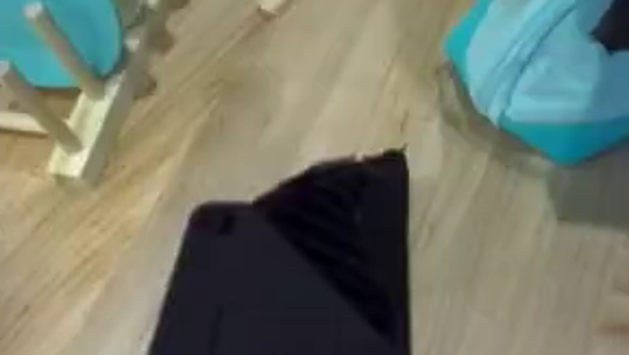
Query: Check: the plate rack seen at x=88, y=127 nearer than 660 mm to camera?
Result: yes
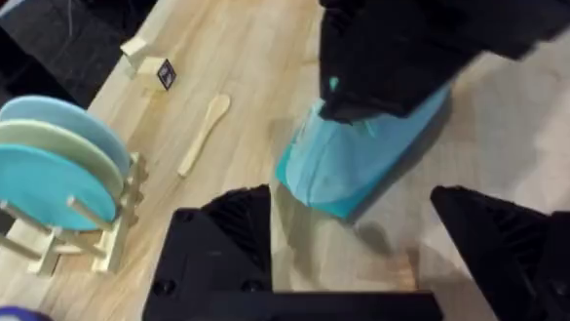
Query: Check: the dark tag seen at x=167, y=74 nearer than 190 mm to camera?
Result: no
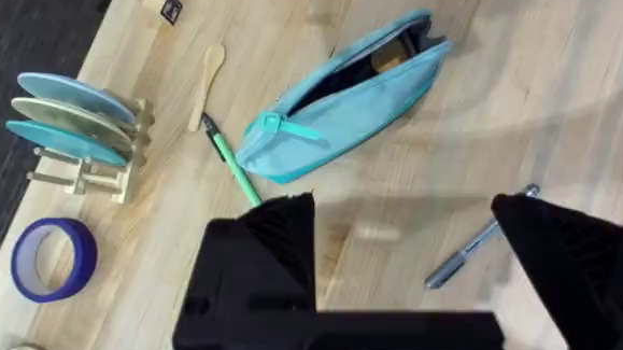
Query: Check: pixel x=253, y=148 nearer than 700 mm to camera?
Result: yes
